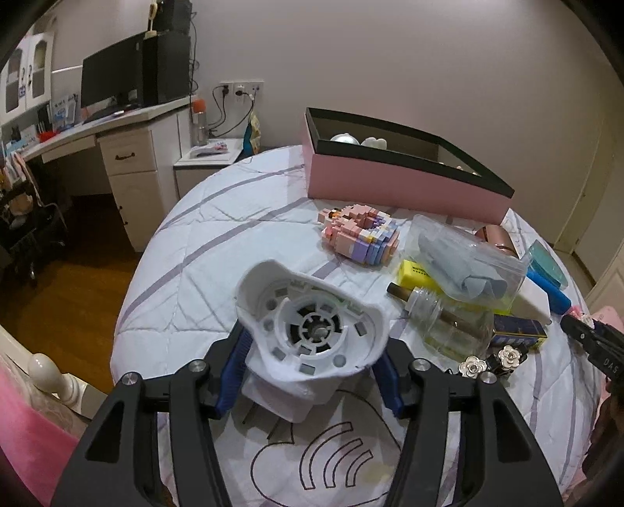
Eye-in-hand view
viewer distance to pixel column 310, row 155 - 220 millimeters.
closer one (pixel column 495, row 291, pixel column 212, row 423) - Pixel column 212, row 423.
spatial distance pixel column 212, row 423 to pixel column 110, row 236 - 1620 millimeters.
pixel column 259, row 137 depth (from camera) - 1114 millimeters.
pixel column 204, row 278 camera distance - 136 millimeters.
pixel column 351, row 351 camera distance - 82 millimeters.
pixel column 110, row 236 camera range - 1143 millimeters.
